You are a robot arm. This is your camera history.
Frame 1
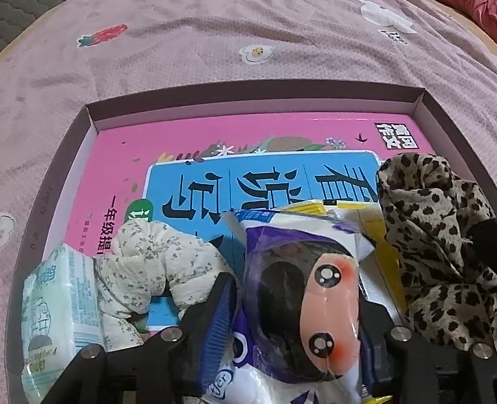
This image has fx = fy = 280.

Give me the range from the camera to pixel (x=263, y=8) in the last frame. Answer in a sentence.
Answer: The distance from the camera to pixel (x=263, y=8) in the last frame is 336 millimetres.
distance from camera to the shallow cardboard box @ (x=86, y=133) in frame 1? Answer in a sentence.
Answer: The shallow cardboard box @ (x=86, y=133) in frame 1 lies at roughly 204 millimetres from the camera.
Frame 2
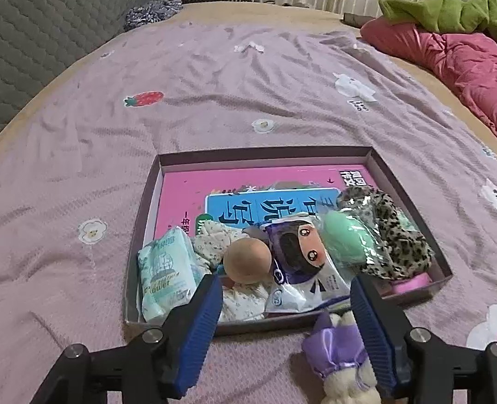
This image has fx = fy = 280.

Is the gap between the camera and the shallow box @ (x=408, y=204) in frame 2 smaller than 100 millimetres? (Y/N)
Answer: N
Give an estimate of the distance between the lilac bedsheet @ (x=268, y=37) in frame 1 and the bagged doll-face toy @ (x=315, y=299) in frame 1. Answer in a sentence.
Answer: The vector from the lilac bedsheet @ (x=268, y=37) in frame 1 to the bagged doll-face toy @ (x=315, y=299) in frame 1 has a length of 298 millimetres.
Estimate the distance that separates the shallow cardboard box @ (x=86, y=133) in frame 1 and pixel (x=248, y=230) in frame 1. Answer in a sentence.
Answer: The vector from the shallow cardboard box @ (x=86, y=133) in frame 1 to pixel (x=248, y=230) in frame 1 has a length of 182 millimetres.
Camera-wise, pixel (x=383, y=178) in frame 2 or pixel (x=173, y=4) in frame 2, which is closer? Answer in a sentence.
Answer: Between pixel (x=383, y=178) in frame 2 and pixel (x=173, y=4) in frame 2, the one that comes first in depth is pixel (x=383, y=178) in frame 2.
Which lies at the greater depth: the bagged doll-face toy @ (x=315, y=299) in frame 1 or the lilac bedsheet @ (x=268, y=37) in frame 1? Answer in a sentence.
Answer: Of the bagged doll-face toy @ (x=315, y=299) in frame 1 and the lilac bedsheet @ (x=268, y=37) in frame 1, the one farther from the camera is the lilac bedsheet.
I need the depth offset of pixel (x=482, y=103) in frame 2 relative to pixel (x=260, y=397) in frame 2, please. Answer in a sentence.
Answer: How much farther pixel (x=482, y=103) in frame 2 is than pixel (x=260, y=397) in frame 2 from the camera: 387 millimetres.
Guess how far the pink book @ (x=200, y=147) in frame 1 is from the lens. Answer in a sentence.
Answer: In camera coordinates, the pink book @ (x=200, y=147) in frame 1 has a depth of 204 millimetres.
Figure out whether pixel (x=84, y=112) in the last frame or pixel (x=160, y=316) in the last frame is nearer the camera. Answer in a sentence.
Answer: Comparing pixel (x=160, y=316) in the last frame with pixel (x=84, y=112) in the last frame, the nearer to the camera is pixel (x=160, y=316) in the last frame.
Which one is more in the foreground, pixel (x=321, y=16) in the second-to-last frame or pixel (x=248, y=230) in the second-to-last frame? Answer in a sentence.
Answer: Checking pixel (x=321, y=16) in the second-to-last frame against pixel (x=248, y=230) in the second-to-last frame, the one with less depth is pixel (x=248, y=230) in the second-to-last frame.
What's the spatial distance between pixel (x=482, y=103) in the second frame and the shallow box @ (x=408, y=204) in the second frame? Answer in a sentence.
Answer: Measured point to point, pixel (x=482, y=103) in the second frame and the shallow box @ (x=408, y=204) in the second frame are 630 millimetres apart.
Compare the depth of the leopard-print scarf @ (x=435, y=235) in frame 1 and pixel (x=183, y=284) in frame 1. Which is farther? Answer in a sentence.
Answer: Of the two, the leopard-print scarf @ (x=435, y=235) in frame 1 and pixel (x=183, y=284) in frame 1, the farther is pixel (x=183, y=284) in frame 1.
